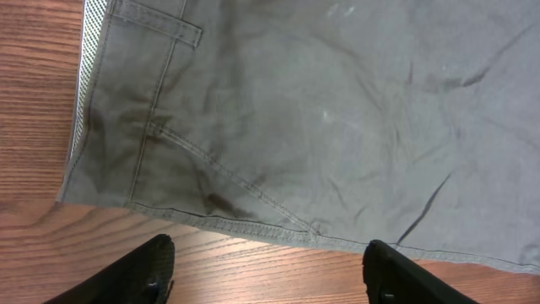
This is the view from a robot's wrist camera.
How far sideways must you move the gripper to be aligned with the grey fabric at pixel (329, 130)? [cm]
=> 4.6 centimetres right.
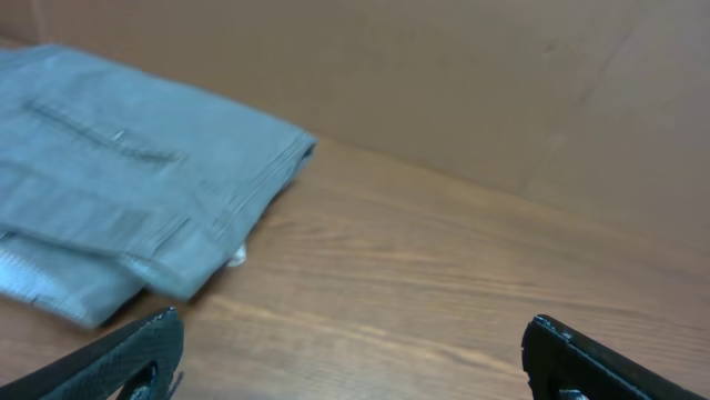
How far sideways must you move the gripper to be aligned with the stitched welt pocket at pixel (87, 126)? [cm]
=> 22.4 centimetres left.
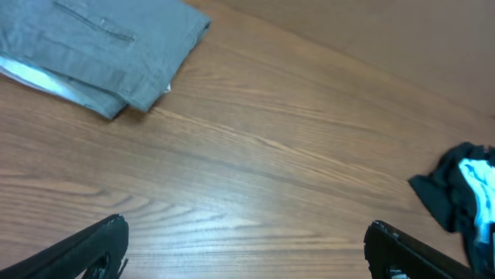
How far sideways must you move the gripper to be aligned with the grey cloth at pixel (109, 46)? [cm]
=> 22.0 centimetres left.
